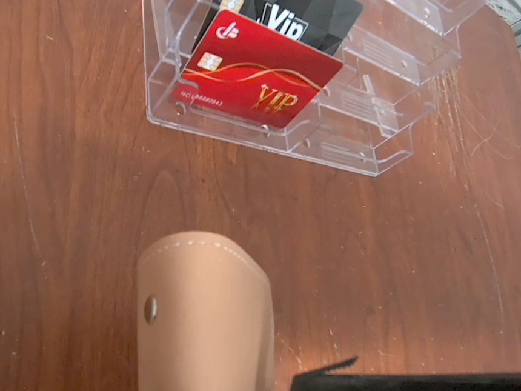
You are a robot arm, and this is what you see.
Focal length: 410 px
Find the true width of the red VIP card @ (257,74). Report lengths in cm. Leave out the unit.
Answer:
5.2
